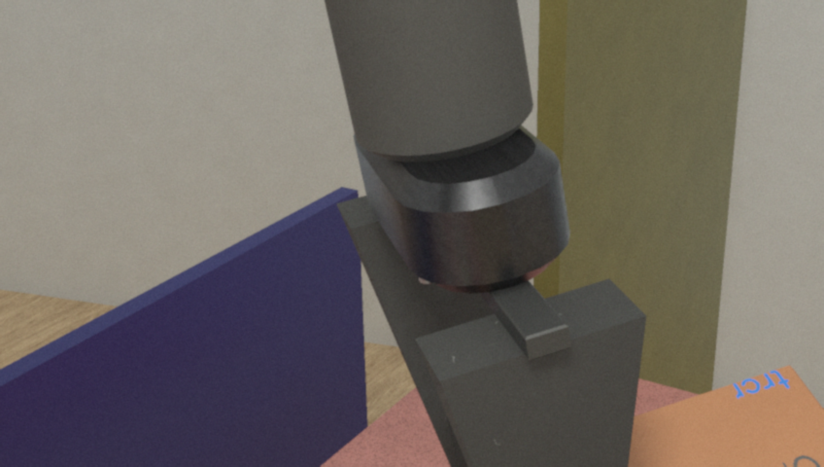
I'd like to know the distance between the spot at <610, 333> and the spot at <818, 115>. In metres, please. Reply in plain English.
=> The distance of the spot at <610, 333> from the spot at <818, 115> is about 2.213 m.
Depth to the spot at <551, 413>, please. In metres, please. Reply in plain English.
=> From where the picture was taken, the spot at <551, 413> is about 0.263 m away.
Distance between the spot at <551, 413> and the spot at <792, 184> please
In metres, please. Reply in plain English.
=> Taking depth into account, the spot at <551, 413> and the spot at <792, 184> are 2.255 m apart.
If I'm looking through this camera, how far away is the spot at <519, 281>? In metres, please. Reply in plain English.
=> Along the camera's viewing axis, the spot at <519, 281> is 0.266 m out.
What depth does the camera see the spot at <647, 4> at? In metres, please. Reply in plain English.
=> As far as I can tell, the spot at <647, 4> is 1.470 m from the camera.
